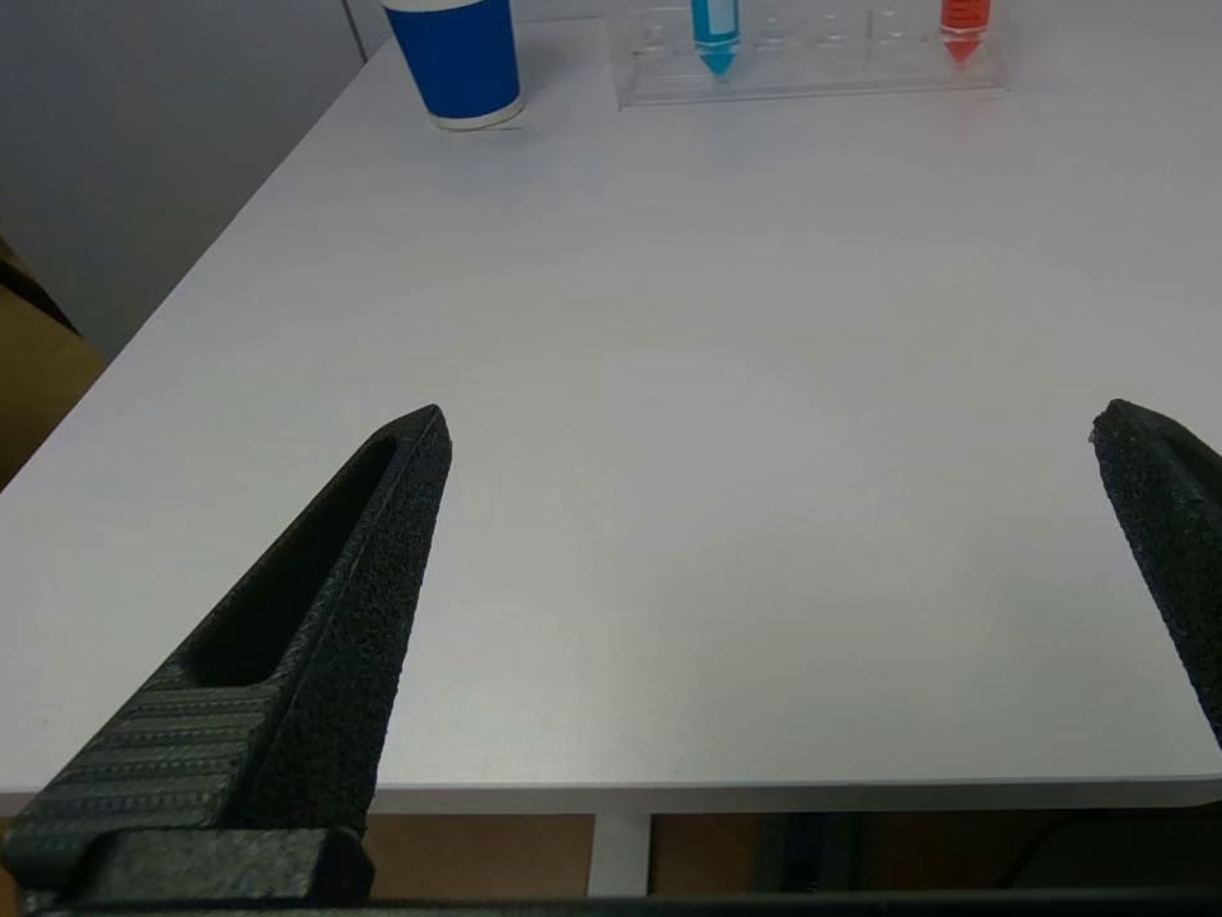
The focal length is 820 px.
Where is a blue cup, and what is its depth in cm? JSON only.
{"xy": [467, 40], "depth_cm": 46.4}
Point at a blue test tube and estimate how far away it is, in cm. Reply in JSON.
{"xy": [717, 42], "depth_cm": 50.8}
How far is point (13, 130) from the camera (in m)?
0.745
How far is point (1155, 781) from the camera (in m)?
0.211
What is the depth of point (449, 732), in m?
0.233
